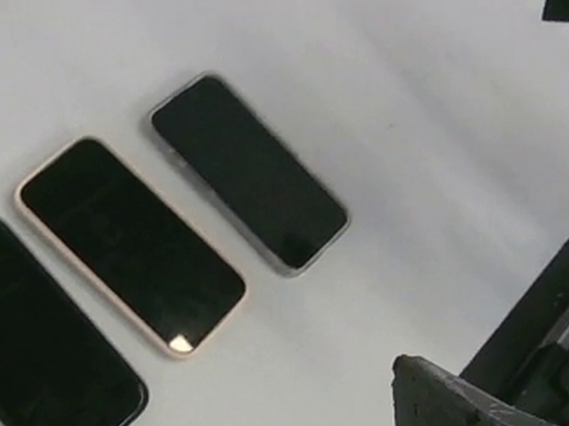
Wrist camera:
What's the end-to-end length of the black phone at (241, 164)? Round it.

about 15 cm

